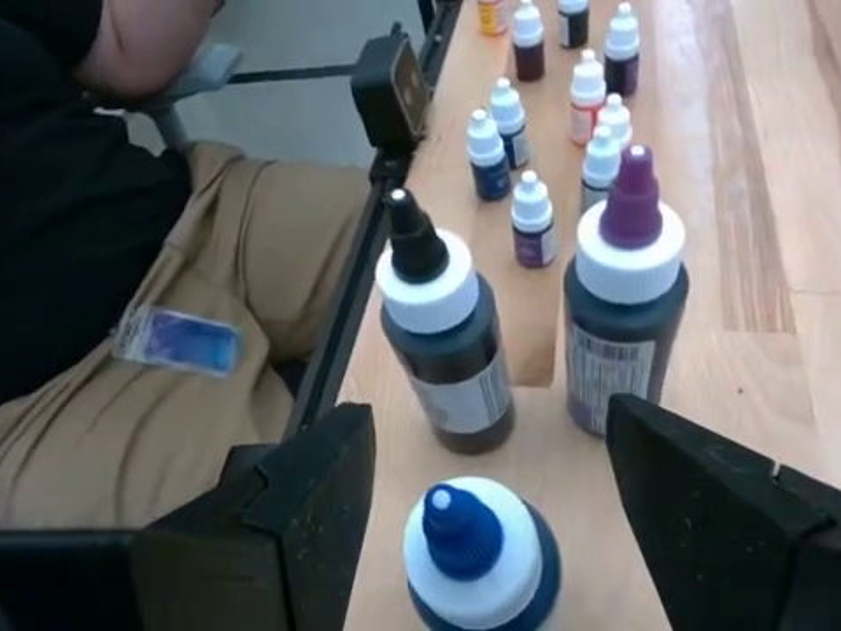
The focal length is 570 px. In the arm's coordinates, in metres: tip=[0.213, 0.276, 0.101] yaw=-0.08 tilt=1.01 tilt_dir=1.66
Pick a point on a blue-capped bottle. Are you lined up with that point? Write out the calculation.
Blue-capped bottle: pixel (480, 558)
Going straight down, the gripper lands at: (552, 553)
Offset right in the image ≈ -0.005 m
Offset up in the image ≈ -0.024 m
Image right, in the arm's axes = (cos(yaw), sin(yaw)) = (cos(-0.08), sin(-0.08)) = (0.997, -0.080)
Image up, in the arm's axes = (-sin(yaw), cos(yaw)) = (0.080, 0.997)
Move = offset right × image right + offset up × image up = -0.005 × (0.997, -0.080) + (-0.024) × (0.080, 0.997) = (-0.007, -0.024) m
Goal = tip + move = (0.213, 0.276) + (-0.007, -0.024) = (0.206, 0.252) m
Distance to move = √((-0.007)² + (-0.024)²) = 0.025 m
Lined up (within 0.02 m)? 0.025 ≥ 0.02, so no
